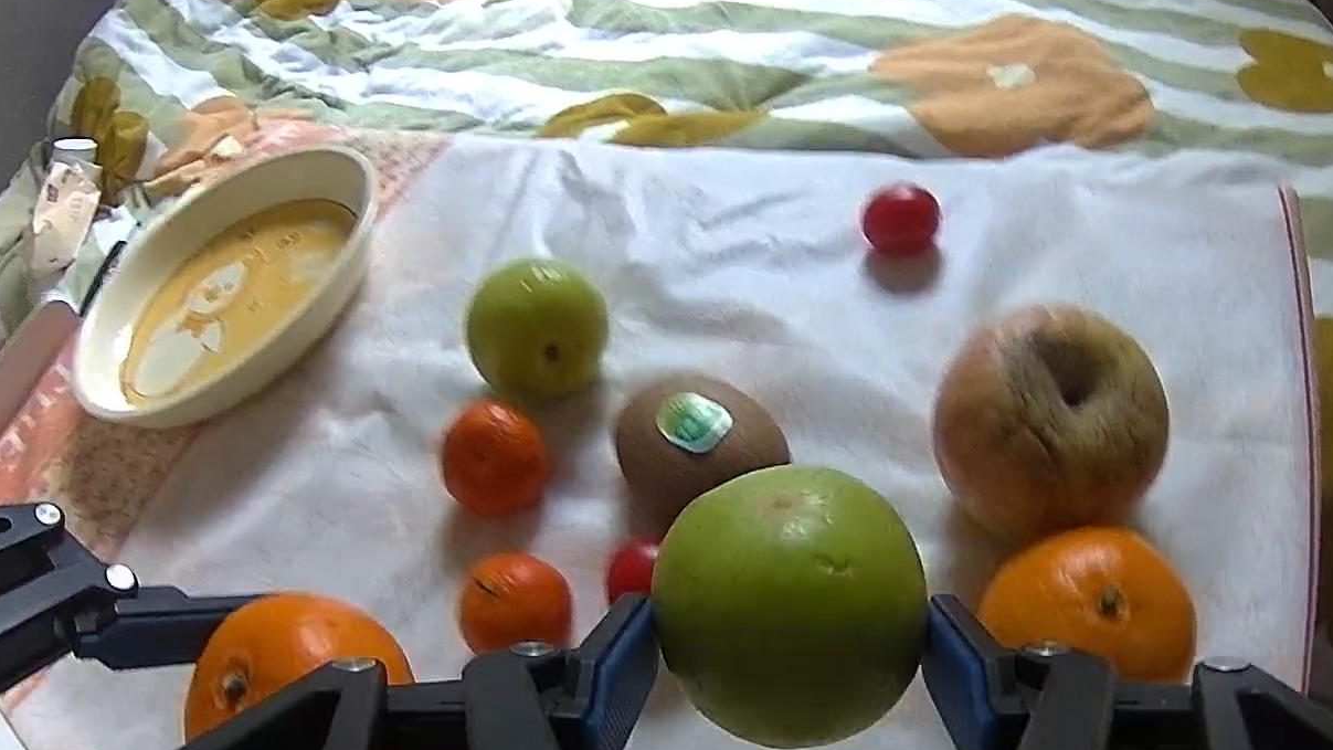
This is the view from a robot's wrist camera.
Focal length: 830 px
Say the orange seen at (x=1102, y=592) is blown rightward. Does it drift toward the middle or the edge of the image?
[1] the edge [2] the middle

[1] the edge

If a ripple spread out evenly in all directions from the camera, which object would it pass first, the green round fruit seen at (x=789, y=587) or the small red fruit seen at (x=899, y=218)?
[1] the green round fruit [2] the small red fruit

[1] the green round fruit

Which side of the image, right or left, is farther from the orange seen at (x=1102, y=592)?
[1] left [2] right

[1] left

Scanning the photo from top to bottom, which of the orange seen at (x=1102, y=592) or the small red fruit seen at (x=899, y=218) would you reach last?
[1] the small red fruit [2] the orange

[2] the orange

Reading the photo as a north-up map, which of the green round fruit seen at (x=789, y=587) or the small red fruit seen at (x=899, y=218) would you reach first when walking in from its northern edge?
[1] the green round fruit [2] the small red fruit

[2] the small red fruit

